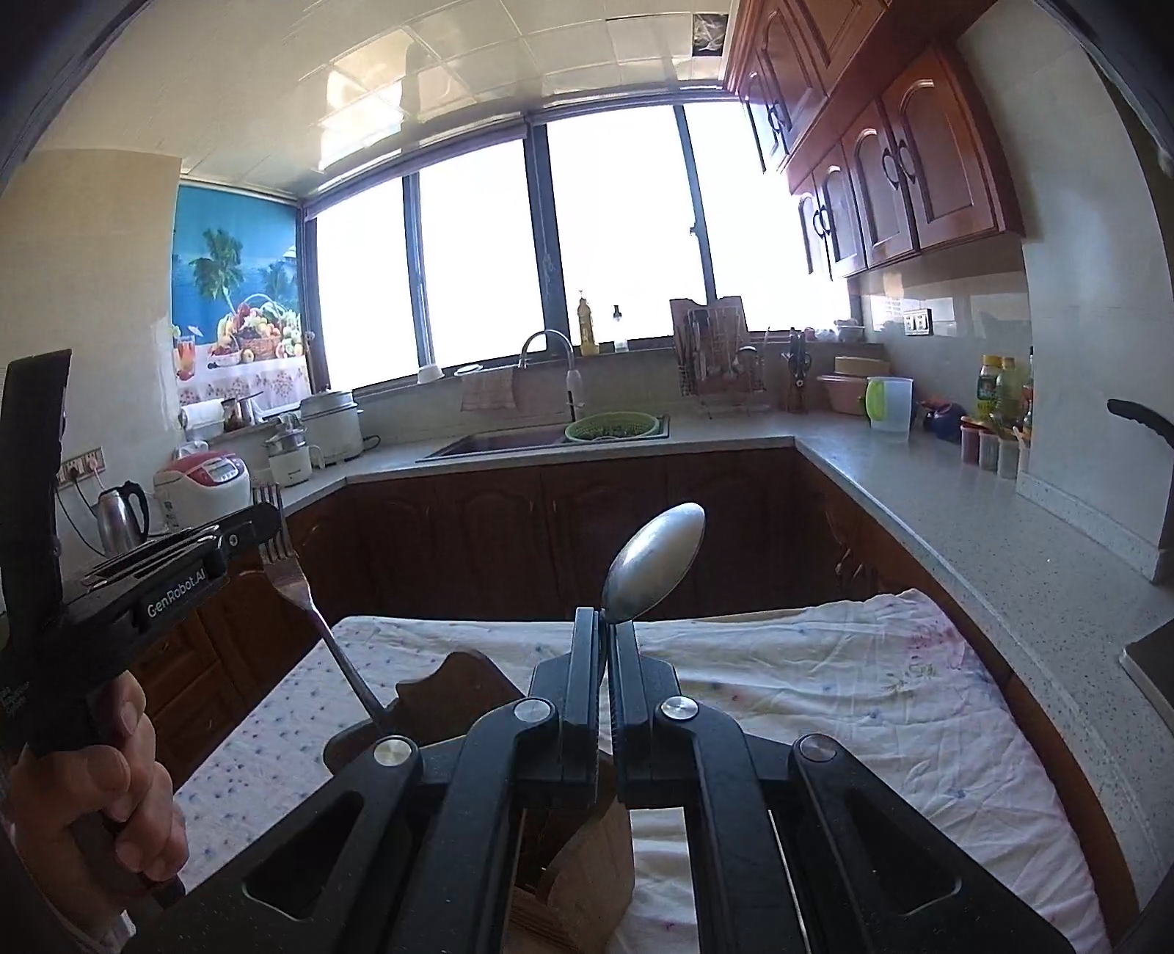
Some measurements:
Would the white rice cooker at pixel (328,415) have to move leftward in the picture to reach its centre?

No.

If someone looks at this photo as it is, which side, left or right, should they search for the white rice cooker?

Left.

